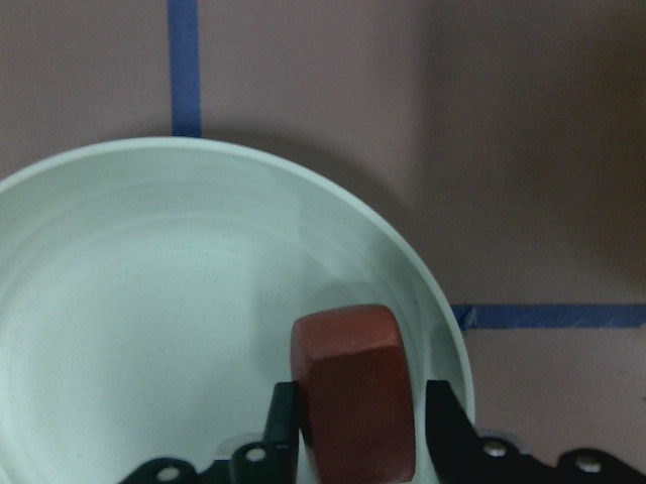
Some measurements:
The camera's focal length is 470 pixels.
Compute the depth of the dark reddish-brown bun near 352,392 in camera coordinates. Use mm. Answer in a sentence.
I'd estimate 137 mm.

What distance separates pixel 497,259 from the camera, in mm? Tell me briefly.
About 179 mm from the camera.

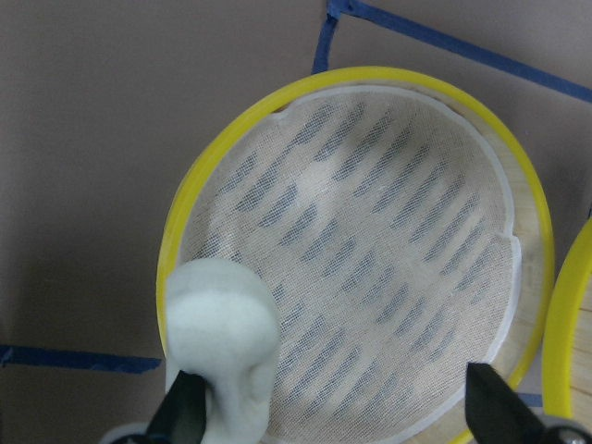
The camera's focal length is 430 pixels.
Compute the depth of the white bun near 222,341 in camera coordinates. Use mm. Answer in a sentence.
I'd estimate 154 mm.

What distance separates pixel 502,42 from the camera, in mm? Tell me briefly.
About 295 mm from the camera.

